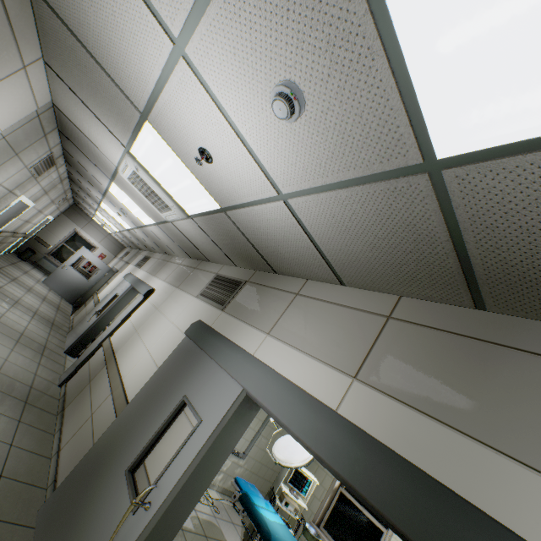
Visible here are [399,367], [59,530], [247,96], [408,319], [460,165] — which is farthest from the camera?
[59,530]

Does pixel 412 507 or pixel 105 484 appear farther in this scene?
pixel 105 484

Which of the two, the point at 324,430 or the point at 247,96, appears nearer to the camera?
the point at 247,96

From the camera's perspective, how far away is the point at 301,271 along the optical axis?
8.89ft

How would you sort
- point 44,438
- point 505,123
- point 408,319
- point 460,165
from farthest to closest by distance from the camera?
point 44,438, point 408,319, point 460,165, point 505,123

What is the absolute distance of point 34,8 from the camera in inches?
79.0

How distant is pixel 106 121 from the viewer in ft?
9.21

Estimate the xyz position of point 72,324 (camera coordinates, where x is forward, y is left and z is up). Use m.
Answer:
(8.47, 6.21, -1.68)

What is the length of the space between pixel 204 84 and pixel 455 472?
231 cm

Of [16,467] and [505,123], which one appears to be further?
[16,467]

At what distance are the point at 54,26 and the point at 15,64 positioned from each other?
2.53 feet

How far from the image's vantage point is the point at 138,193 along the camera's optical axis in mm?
4246

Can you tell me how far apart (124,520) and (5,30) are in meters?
3.66

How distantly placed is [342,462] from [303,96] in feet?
5.75

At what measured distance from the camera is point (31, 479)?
9.57 ft

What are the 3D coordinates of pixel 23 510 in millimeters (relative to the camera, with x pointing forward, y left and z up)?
(2574, 2353, -2281)

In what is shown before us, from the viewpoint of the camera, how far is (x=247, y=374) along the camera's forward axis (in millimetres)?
2184

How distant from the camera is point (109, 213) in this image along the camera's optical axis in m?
8.07

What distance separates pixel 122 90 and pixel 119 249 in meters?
14.2

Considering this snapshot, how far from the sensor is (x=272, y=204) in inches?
81.7

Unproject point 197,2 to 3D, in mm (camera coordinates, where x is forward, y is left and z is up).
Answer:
(1194, 323, 1181)

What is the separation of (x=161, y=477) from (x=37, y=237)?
14799mm

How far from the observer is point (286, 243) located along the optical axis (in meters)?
2.42
